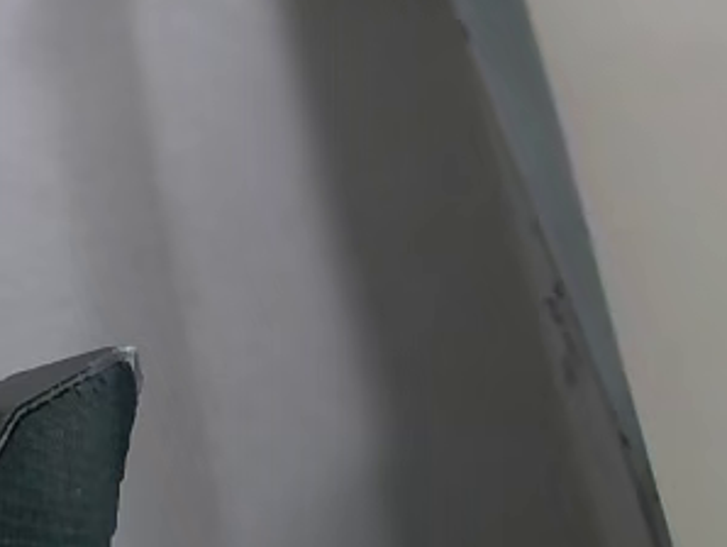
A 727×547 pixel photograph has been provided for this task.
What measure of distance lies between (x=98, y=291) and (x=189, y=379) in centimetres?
1.9

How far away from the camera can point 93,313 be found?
0.14 meters

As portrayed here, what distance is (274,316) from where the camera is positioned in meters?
0.14

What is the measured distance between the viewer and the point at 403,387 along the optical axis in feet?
0.45

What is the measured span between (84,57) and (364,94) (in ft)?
0.15

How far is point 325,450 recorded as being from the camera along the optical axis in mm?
135

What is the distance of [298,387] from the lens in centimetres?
13.7

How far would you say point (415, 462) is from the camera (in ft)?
0.44

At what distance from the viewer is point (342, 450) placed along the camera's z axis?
135 mm

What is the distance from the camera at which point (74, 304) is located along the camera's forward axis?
0.14m

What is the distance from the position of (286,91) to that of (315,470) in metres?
0.06

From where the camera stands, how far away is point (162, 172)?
147 mm

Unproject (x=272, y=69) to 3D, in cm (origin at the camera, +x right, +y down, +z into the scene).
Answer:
(-1.4, -3.2, 15.0)

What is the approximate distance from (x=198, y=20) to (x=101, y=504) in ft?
0.28

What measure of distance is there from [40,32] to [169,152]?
0.098ft

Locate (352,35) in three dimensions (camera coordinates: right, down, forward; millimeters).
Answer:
(-2, -37, 150)

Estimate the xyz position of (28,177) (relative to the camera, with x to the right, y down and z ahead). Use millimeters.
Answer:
(-50, -14, 146)

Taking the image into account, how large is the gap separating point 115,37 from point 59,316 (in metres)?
0.05
